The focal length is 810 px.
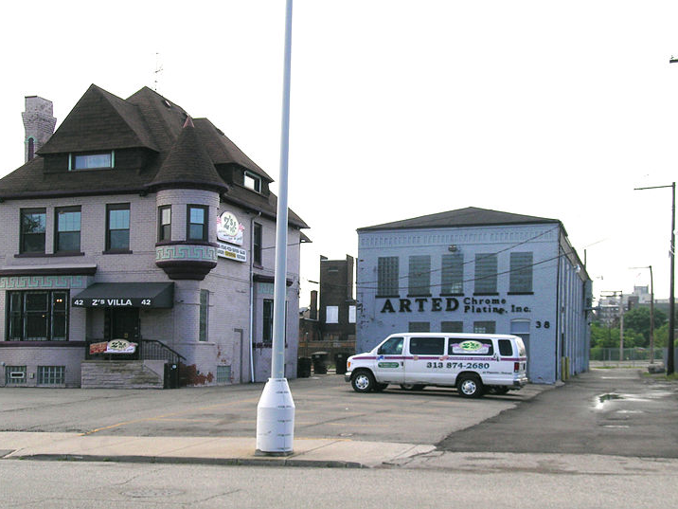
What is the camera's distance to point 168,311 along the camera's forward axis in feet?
97.4

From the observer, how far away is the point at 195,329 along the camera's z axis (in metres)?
29.6

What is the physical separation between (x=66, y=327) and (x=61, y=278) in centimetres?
187

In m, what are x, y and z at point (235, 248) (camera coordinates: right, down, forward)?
(-4.13, -0.23, 32.40)

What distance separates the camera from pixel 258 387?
30.2 m

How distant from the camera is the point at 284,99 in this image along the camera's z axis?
1301cm

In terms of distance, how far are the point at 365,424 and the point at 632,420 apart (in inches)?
266

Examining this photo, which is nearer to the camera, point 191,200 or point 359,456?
point 359,456

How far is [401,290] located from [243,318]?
10774 millimetres

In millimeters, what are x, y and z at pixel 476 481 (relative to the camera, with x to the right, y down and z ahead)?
(1743, 2875, 10316)

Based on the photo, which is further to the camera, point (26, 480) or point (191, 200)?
point (191, 200)

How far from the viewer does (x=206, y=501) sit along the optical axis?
892 cm

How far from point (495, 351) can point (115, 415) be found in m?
12.0

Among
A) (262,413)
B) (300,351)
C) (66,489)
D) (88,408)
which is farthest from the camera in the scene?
(300,351)

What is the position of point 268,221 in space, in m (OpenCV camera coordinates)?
(-3.15, -1.48, 36.38)

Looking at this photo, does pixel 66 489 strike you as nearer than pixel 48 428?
Yes

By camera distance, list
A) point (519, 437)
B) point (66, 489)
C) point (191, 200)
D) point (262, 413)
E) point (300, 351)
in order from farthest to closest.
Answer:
point (300, 351)
point (191, 200)
point (519, 437)
point (262, 413)
point (66, 489)

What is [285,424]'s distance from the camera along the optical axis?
12211 millimetres

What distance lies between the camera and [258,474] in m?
11.0

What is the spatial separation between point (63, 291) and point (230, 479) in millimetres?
22005

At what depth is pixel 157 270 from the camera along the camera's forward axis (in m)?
30.1

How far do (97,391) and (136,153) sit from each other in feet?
30.8

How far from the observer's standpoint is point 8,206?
31.9m
